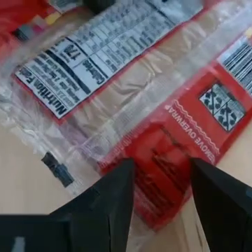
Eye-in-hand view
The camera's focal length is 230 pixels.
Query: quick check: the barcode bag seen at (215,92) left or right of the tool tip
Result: right
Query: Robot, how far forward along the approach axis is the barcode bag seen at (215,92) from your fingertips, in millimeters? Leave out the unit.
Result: 34
